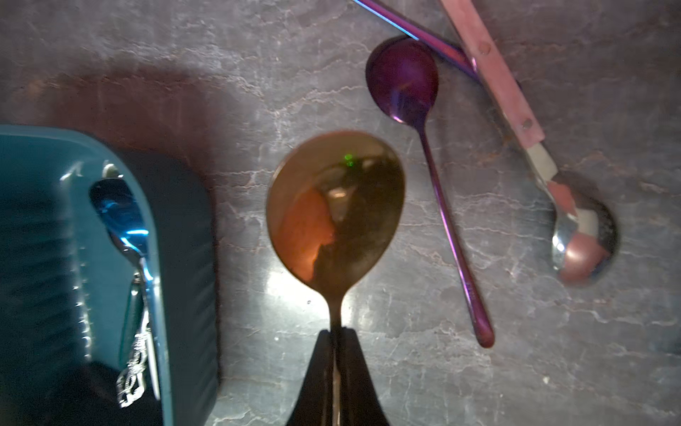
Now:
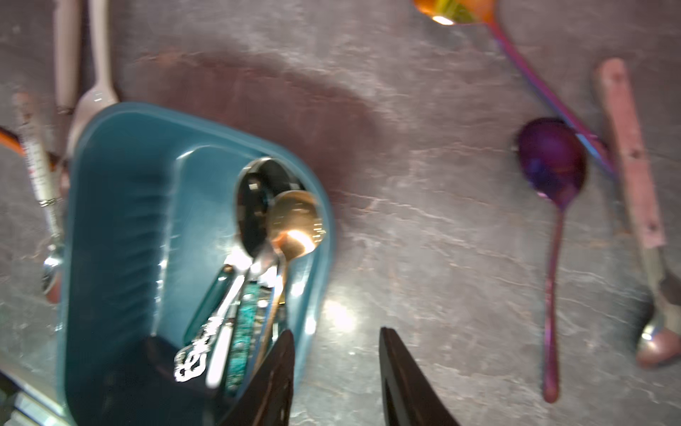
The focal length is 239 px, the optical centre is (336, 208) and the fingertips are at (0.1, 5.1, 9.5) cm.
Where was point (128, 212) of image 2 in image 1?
[21, 242]
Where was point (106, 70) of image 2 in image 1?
out of view
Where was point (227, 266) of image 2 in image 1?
[136, 277]
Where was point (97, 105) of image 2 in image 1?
out of view
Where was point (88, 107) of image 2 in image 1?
out of view
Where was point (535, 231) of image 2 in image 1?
[418, 163]
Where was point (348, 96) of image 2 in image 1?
[199, 75]
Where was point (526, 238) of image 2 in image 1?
[410, 172]
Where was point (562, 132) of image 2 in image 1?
[409, 48]
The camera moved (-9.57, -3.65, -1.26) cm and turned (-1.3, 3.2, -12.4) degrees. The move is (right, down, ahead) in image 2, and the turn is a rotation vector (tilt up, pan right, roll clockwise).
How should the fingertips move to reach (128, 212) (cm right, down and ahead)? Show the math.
In image 1: (21, 242)
Lens distortion: small
With the camera's turn undone = (21, 242) rotated by (1.3, -3.2, 12.4) degrees = (-18, 164)
Disparity in x = -18 - 128 = -146 px
Pixels from centre = -18 - 336 = -354 px
Depth = (focal length × move right - pixels from centre × move ahead) / disparity = (239 × (-9.57) - (-354) × (-1.26)) / (-146) = (-2287.23 - 446.04) / (-146) = -2733.27 / (-146) = 18.7 cm
Right of the camera = (x - centre x) × depth / focal length = (128 - 336) × 18.7 / 239 = -16.3 cm
Down from the camera = (y - centre y) × depth / focal length = (212 - 208) × 18.7 / 239 = 0.3 cm
From the fingertips = (right, down, depth) - fingertips = (-16.3, 0.3, 18.7) - (0.1, 5.1, 9.5) = (-16.4, -4.8, 9.2) cm
Between the fingers? no
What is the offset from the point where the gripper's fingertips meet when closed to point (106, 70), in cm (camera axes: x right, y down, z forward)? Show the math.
In image 1: out of view, so can't triangulate
Depth ≈ 19.1 cm
Right of the camera ≈ -18.4 cm
Down from the camera ≈ -10.3 cm
From the fingertips = (right, down, depth) - fingertips = (-18.4, -10.3, 19.1) - (0.1, 5.1, 9.5) = (-18.5, -15.4, 9.6) cm
Between the fingers? no
